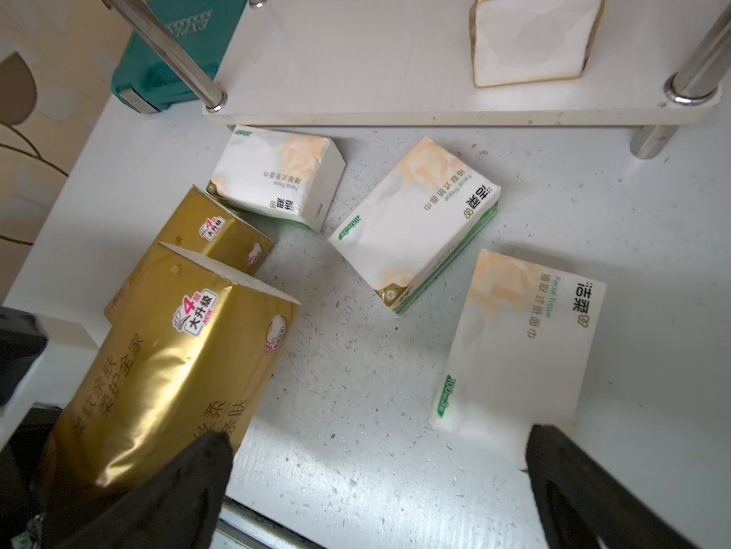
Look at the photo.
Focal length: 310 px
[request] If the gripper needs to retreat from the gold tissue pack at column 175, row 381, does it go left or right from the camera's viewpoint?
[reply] right
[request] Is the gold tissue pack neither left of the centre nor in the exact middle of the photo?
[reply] no
